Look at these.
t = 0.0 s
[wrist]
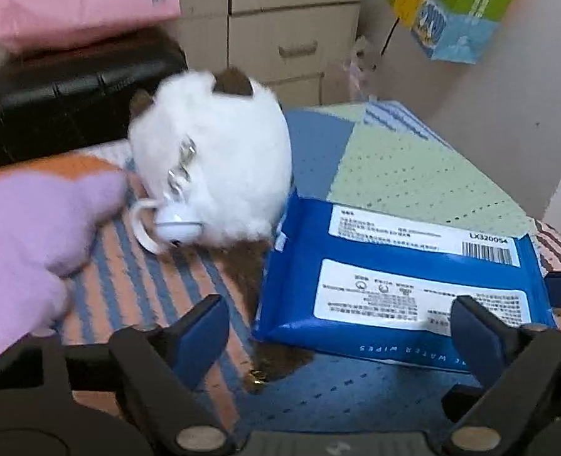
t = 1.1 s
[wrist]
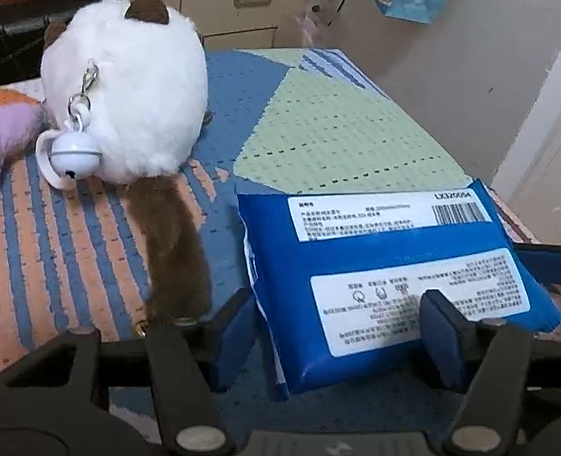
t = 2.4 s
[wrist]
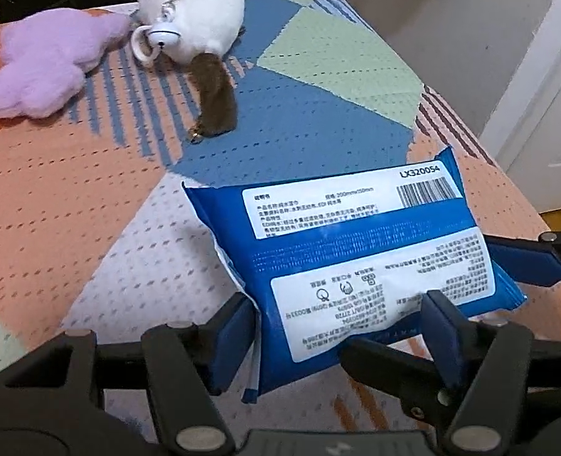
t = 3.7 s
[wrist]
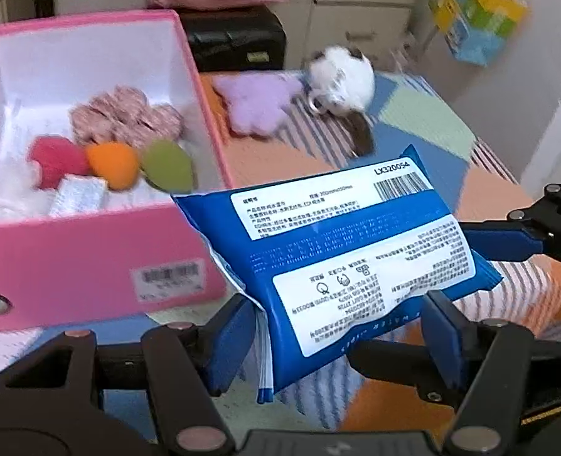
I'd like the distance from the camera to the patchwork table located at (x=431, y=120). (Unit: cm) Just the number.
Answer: 57.2
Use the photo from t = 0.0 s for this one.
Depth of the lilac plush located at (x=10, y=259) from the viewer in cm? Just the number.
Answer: 17.3
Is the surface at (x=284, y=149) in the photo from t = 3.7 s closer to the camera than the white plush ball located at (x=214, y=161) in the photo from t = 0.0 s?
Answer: No
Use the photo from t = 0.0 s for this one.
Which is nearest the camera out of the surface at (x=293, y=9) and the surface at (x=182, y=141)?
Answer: surface at (x=182, y=141)
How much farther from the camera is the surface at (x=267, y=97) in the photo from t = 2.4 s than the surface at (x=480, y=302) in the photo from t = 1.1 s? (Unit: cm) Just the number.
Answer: 13.7
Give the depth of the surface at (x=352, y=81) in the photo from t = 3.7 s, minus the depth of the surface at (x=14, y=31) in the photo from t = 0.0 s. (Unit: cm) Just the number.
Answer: -9.0
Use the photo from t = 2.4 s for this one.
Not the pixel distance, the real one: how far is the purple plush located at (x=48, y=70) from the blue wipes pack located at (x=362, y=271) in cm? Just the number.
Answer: 22.0
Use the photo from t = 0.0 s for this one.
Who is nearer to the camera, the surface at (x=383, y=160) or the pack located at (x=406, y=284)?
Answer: pack located at (x=406, y=284)
